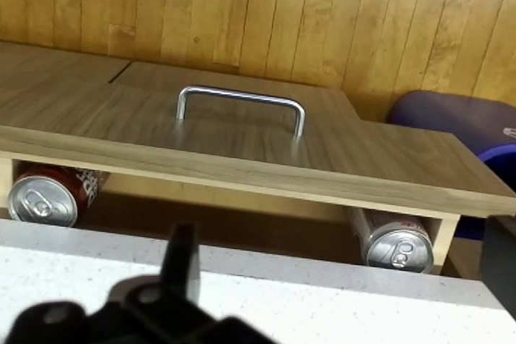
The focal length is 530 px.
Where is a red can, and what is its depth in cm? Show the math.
Pixel: (54, 190)
Edges: (10, 190), (94, 199)
Span in pixels = sqrt((94 - 10)^2 + (199 - 190)^2) = 84 px
True span: about 6.2 cm
Depth = focal length * true span / span in pixels = 530 * 6.2 / 84 = 39.1 cm
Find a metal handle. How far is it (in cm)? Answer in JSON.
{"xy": [299, 108], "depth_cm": 44.5}
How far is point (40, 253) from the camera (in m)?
0.362
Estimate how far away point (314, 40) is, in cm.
112.8
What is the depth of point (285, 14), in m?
1.110
